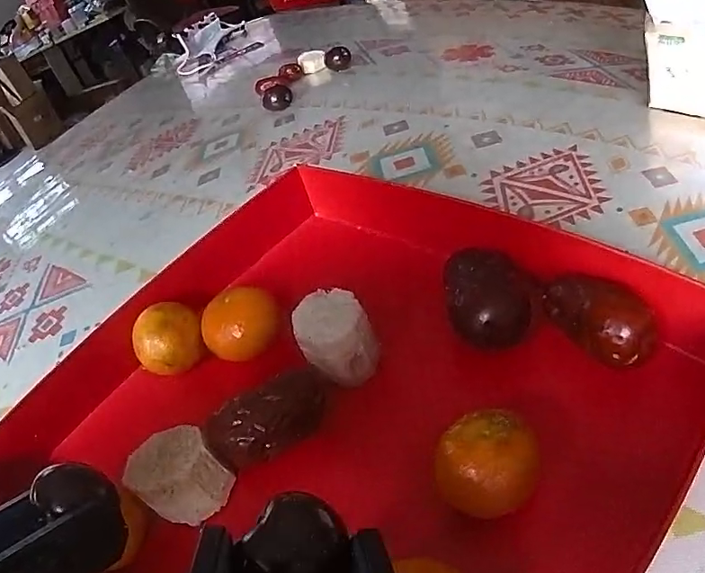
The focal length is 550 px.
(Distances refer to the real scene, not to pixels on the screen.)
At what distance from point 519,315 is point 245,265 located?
0.494 ft

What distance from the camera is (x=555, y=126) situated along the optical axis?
340 mm

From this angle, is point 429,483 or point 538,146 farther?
point 538,146

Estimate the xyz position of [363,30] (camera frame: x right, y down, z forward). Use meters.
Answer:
(0.022, -0.318, 0.632)

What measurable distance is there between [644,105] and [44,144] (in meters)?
4.34

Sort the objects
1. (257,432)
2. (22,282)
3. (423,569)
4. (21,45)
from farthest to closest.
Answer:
(21,45) → (22,282) → (257,432) → (423,569)

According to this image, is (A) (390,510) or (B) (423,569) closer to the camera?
(B) (423,569)

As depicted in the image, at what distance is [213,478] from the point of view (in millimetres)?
180

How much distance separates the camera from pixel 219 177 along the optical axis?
402 mm

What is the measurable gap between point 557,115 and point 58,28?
13.757 feet

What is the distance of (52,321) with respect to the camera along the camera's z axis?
0.32 m

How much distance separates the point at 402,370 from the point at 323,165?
0.645ft

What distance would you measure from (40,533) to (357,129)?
1.136 ft

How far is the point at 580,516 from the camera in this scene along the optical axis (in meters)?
0.15

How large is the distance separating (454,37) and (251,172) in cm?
28.7

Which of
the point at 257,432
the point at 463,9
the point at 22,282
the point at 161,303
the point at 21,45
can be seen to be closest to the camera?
the point at 257,432

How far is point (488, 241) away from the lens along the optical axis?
0.23m

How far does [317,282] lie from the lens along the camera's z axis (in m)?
0.27

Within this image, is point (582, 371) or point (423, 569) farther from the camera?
point (582, 371)

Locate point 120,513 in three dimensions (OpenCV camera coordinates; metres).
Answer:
(-0.063, 0.060, 0.131)

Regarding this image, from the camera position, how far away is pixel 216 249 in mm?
272

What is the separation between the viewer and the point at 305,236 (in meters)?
0.30

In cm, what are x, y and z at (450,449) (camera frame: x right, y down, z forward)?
(2.9, 4.6, 15.3)
